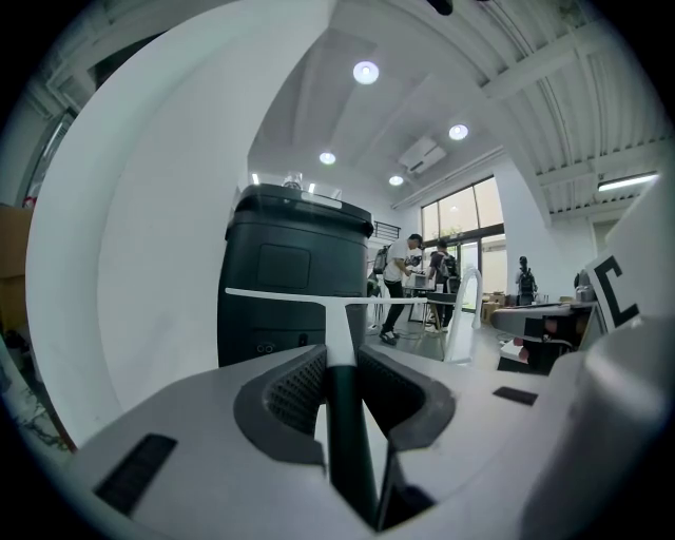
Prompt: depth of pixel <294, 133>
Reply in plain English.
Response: The distance from the camera to pixel <294, 133> is 387 cm.

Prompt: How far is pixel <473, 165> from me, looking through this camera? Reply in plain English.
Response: Along the camera's viewing axis, pixel <473, 165> is 333 cm out.

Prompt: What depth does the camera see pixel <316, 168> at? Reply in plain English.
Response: The photo places pixel <316, 168> at a depth of 491 cm.

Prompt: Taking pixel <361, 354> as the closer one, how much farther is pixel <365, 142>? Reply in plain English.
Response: Along the depth axis, pixel <365, 142> lies beyond pixel <361, 354> by 403 cm.

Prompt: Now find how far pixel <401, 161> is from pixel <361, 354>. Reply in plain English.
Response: In the real scene, pixel <361, 354> and pixel <401, 161> are separated by 602 cm, point to point.

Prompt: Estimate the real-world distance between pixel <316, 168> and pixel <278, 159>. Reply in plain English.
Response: distance from pixel <316, 168> to pixel <278, 159> is roughly 129 cm

